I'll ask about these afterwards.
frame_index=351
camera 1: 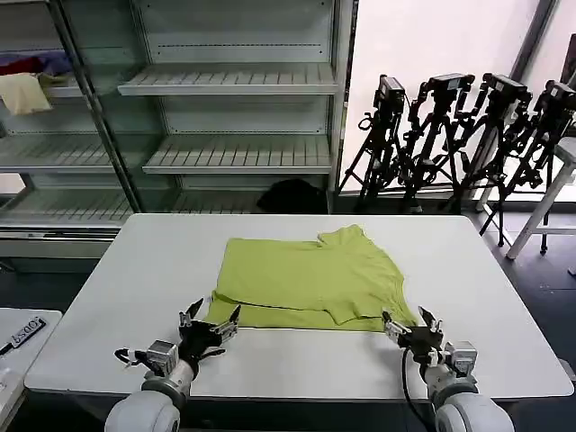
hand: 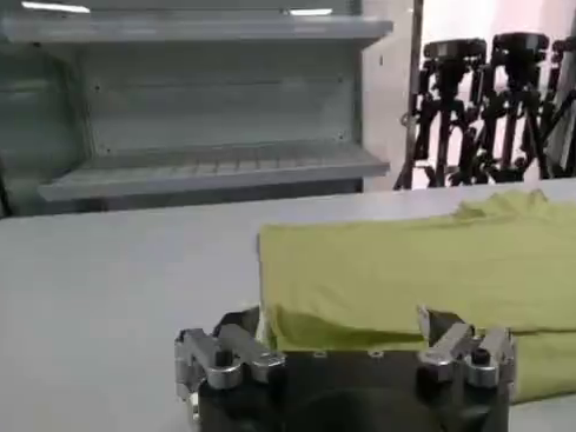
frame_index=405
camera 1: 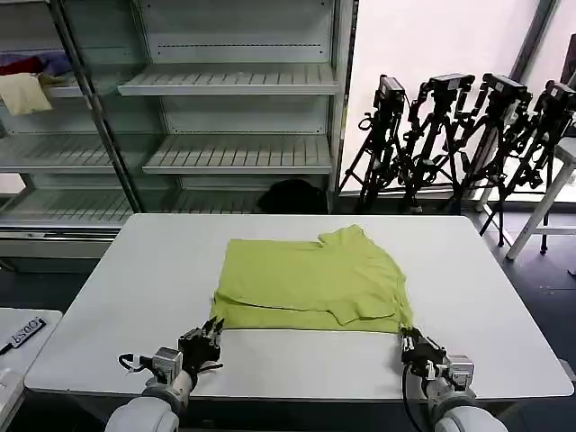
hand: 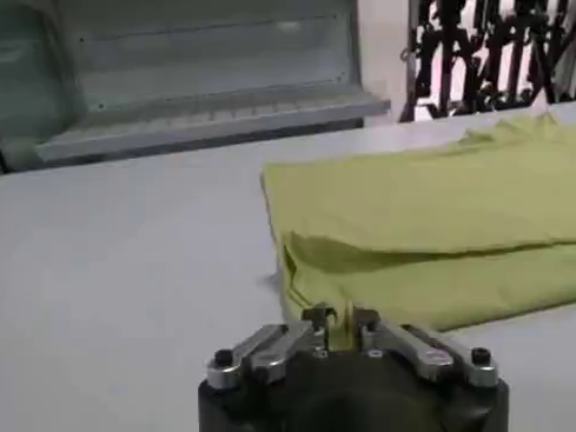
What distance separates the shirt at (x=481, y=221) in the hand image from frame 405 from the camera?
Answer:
About 31.7 cm
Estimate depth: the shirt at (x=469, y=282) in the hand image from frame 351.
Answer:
About 35.2 cm
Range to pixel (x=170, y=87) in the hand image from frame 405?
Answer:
About 131.2 cm
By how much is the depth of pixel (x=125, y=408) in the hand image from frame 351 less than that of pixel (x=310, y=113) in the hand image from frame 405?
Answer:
79.7 cm
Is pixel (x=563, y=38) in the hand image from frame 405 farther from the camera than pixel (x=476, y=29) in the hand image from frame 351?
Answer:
No
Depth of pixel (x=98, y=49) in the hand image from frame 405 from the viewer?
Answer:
About 124.4 cm
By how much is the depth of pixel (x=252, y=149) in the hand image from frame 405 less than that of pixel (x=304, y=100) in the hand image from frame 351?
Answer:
78.8 cm
